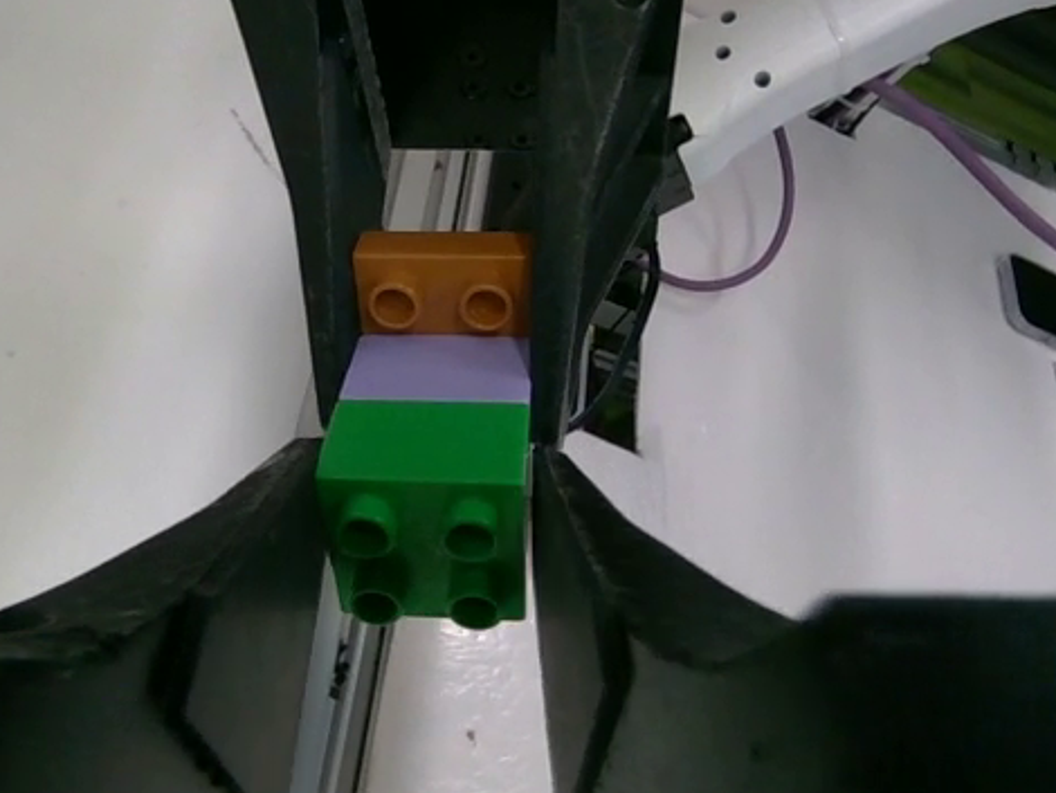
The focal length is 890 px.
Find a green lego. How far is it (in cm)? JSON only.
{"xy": [419, 477], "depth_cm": 13.2}
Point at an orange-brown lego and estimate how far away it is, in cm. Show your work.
Location: (423, 281)
Opposite edges: (358, 284), (529, 284)
Size in the image = 529 − 358 = 171 px
Real size ≈ 3.1 cm
Distance from the camera = focal length × real size / size in the image = 890 × 3.1 / 171 = 16.1 cm
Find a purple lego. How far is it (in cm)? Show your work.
Location: (394, 365)
Opposite edges: (352, 366), (527, 370)
Size in the image = √((527 − 352)² + (370 − 366)²) = 175 px
Real size ≈ 3.1 cm
Distance from the camera = focal length × real size / size in the image = 890 × 3.1 / 175 = 15.8 cm
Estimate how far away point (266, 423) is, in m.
0.439
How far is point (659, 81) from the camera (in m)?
0.175
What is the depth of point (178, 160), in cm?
48.6
